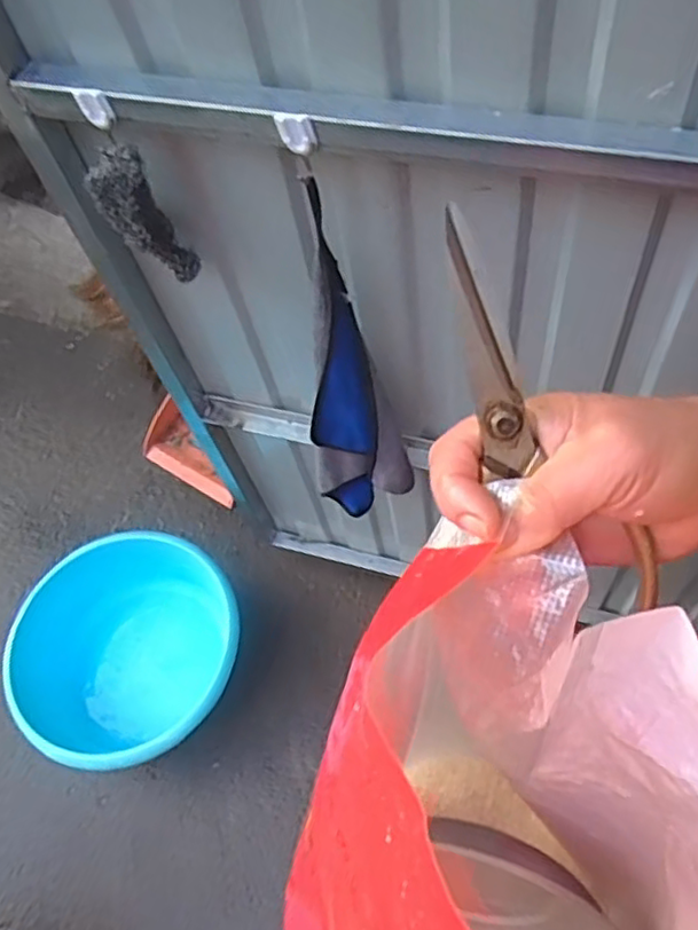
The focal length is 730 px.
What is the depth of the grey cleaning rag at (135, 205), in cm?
64.6
